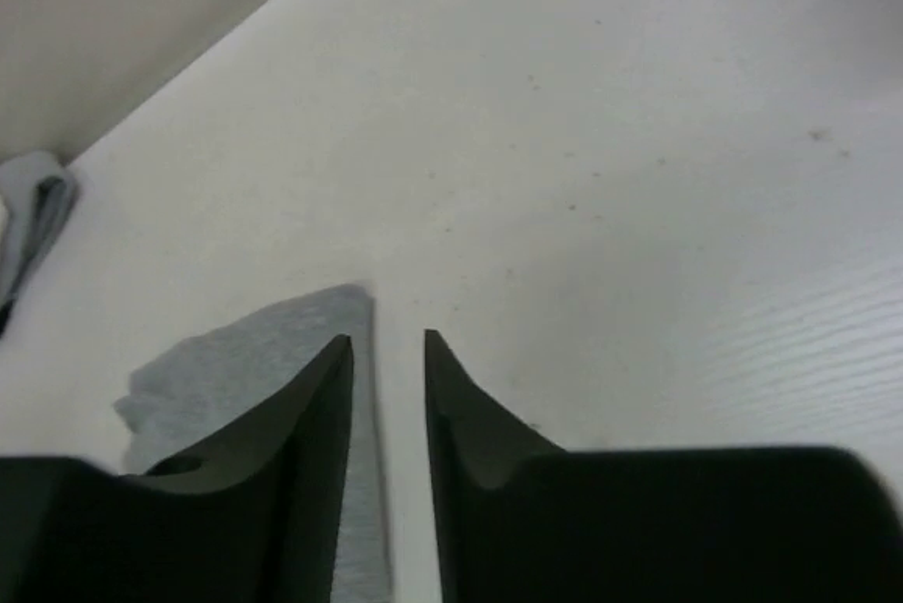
Check whether the grey garment at (212, 377) sits less than 20 centimeters away from the jaw tips.

no

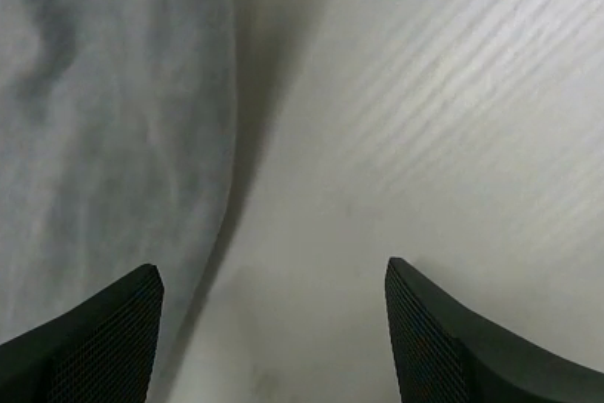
Check whether the grey garment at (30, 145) sits less than 20 centimeters away from the jaw tips.

yes

